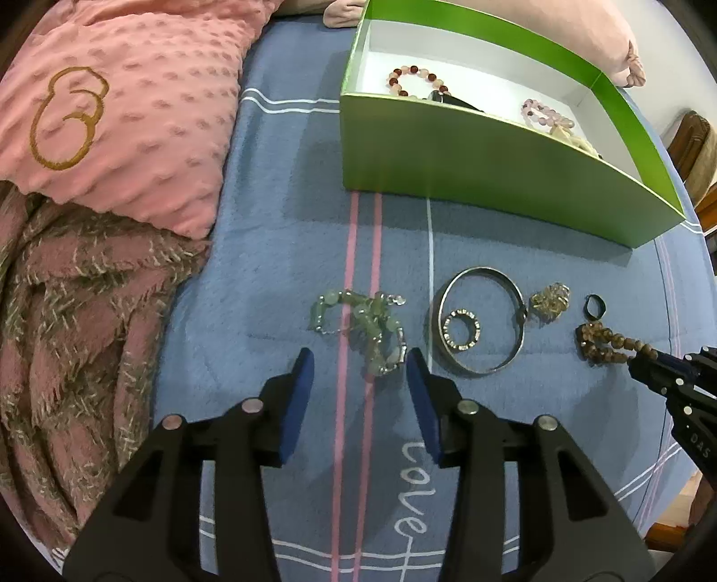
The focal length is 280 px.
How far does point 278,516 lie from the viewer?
109mm

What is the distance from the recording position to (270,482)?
0.115 m

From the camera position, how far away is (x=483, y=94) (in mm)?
194

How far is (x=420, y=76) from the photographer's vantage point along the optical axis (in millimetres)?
194

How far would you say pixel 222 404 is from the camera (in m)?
0.126

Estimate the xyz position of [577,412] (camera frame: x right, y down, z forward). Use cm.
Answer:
(14.7, 8.5, 12.5)

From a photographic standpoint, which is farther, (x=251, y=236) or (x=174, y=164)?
(x=251, y=236)

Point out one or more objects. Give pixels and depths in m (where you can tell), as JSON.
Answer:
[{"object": "green bracelet", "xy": [363, 327]}, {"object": "charm", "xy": [550, 302], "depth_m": 0.133}, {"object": "dark ring", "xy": [595, 307]}]

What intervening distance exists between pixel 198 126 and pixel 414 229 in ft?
0.464

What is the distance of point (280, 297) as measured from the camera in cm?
14.3

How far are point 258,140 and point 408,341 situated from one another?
0.553 feet

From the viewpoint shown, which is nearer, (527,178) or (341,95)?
(341,95)

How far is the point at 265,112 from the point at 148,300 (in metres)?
0.163

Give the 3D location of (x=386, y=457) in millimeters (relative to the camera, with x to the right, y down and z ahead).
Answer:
(15, 89, 122)

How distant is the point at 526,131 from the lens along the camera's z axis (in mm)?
91

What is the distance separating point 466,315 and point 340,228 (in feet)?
0.280

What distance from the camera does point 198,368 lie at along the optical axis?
5.13 inches

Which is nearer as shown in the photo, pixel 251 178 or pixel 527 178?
pixel 527 178
